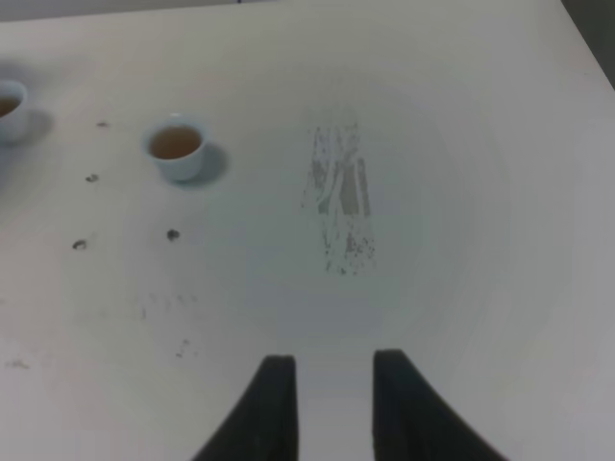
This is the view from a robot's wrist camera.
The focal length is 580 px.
**Question:** Distance the end effector must still advance to draw level with the cups at pixel (177, 146)?
**Answer:** 38.7cm

**Question:** left or right of the jaws: the cups at pixel (177, 146)
**Answer:** Left

